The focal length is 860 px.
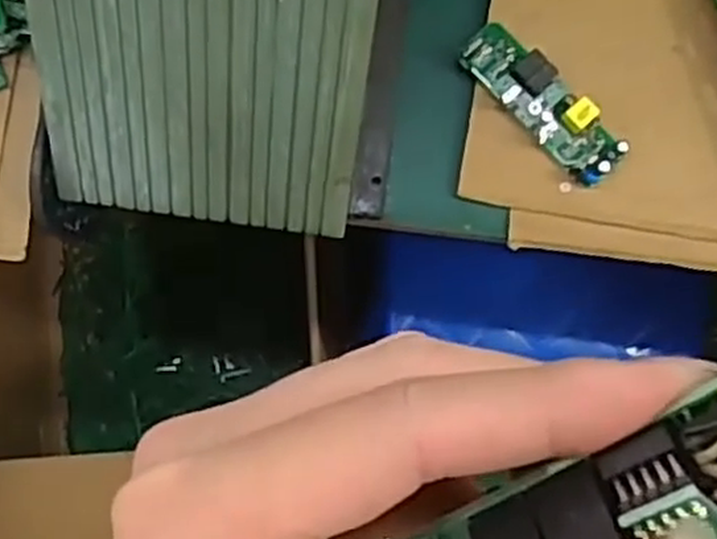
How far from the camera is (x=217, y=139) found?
1.606 feet

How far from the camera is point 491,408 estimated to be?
0.397 ft

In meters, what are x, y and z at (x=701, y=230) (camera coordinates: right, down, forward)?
(0.200, -0.023, 0.539)

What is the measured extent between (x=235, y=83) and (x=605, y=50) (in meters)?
0.238

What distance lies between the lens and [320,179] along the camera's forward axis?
0.504 m

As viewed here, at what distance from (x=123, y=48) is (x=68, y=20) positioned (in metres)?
0.032

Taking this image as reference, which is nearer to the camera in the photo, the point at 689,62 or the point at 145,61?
the point at 145,61

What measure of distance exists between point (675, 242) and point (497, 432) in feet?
1.491

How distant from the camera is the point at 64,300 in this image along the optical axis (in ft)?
4.133

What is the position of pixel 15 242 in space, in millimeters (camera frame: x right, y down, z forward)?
(-221, -18, 533)

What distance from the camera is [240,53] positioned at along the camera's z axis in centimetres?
44.8

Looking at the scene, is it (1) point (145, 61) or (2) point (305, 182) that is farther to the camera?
(2) point (305, 182)

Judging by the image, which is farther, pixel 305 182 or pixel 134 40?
pixel 305 182

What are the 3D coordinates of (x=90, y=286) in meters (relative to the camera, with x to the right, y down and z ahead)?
(-0.406, 0.025, 1.264)

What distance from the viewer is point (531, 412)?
0.397ft

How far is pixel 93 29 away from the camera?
444 mm

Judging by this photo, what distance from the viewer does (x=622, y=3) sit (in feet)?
1.822

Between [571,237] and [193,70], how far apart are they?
249 mm

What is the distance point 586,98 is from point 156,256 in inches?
32.07

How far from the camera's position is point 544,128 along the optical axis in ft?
1.736

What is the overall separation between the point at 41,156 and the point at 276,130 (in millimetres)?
149
